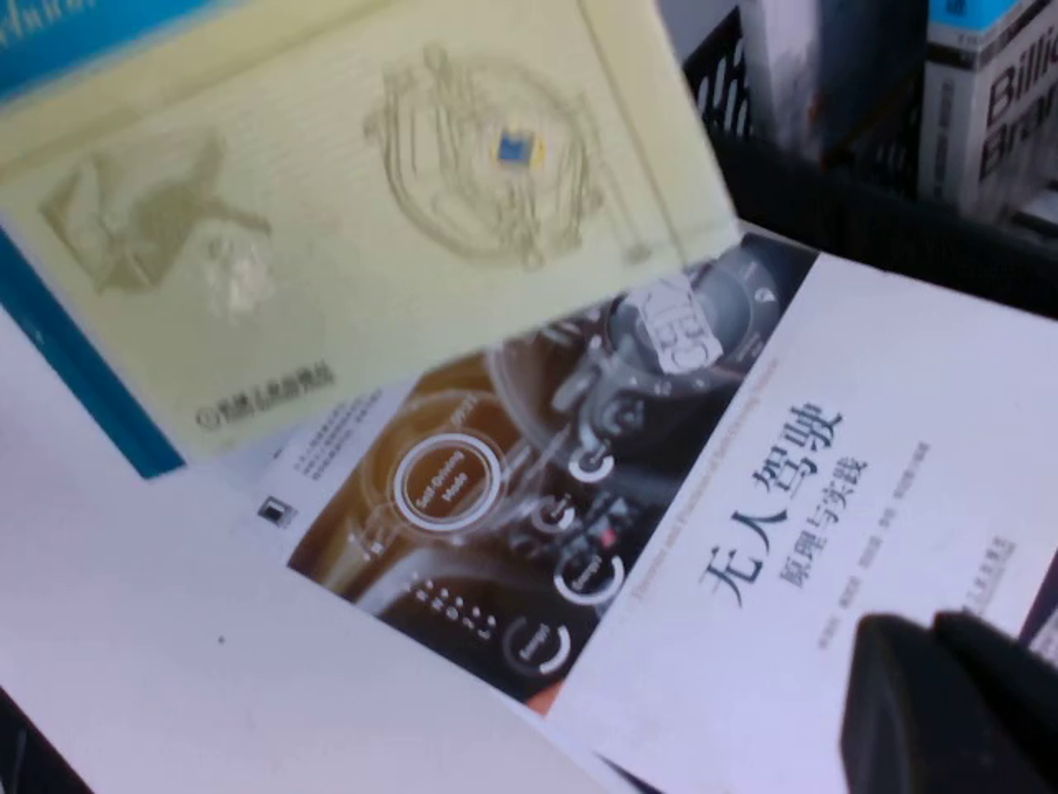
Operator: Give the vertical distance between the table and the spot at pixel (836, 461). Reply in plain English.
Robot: Relative to the table, the height of the spot at pixel (836, 461) is 8.8 centimetres.
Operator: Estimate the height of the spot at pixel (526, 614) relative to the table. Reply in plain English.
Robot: Measured up from the table, the spot at pixel (526, 614) is at 8.9 centimetres.
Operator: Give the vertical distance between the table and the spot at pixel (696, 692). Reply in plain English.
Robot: Measured up from the table, the spot at pixel (696, 692) is at 8.9 centimetres.
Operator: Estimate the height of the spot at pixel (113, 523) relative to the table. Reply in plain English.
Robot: The spot at pixel (113, 523) is 0.0 centimetres above the table.
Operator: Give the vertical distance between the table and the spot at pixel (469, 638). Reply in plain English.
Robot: Measured up from the table, the spot at pixel (469, 638) is at 8.9 centimetres.
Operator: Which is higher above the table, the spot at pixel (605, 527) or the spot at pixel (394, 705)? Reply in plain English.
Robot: The one that's higher is the spot at pixel (605, 527).
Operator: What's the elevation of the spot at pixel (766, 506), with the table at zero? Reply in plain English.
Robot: Relative to the table, the height of the spot at pixel (766, 506) is 8.8 centimetres.
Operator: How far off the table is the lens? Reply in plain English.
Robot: The camera is 39.0 centimetres above the table.
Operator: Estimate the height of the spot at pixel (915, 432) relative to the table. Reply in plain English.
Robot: Measured up from the table, the spot at pixel (915, 432) is at 8.8 centimetres.
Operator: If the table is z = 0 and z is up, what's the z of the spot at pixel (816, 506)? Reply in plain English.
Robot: Measured up from the table, the spot at pixel (816, 506) is at 8.8 centimetres.
